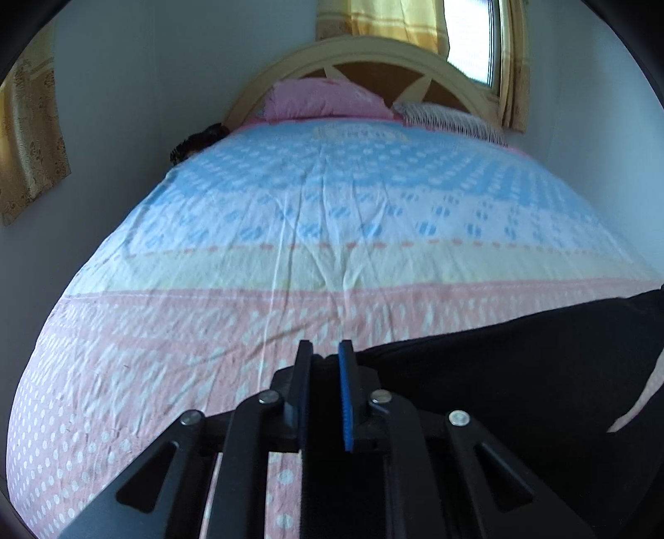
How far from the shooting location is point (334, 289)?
0.227 metres

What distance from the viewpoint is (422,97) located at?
1.270m

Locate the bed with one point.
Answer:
(291,216)

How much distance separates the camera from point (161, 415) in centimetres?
12.6

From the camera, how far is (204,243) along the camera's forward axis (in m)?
0.278

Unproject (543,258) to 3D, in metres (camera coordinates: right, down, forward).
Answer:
(0.306, -0.021, 0.275)

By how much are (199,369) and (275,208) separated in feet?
0.789

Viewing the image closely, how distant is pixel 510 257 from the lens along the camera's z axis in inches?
10.54

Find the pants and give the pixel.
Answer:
(520, 373)

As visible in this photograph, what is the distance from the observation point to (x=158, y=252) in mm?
266

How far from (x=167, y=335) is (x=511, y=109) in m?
2.136

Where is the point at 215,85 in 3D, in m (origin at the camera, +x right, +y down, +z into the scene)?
(-0.725, -1.191, 1.188)

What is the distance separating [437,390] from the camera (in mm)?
113

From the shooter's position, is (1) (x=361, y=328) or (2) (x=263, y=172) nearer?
(1) (x=361, y=328)

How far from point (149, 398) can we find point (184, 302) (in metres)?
0.098

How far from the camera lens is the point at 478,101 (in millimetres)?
1238

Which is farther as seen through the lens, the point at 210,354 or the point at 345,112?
the point at 345,112

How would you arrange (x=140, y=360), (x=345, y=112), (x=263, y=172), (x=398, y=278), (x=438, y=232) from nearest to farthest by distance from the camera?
(x=140, y=360), (x=398, y=278), (x=438, y=232), (x=263, y=172), (x=345, y=112)

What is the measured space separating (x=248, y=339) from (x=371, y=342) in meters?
0.094
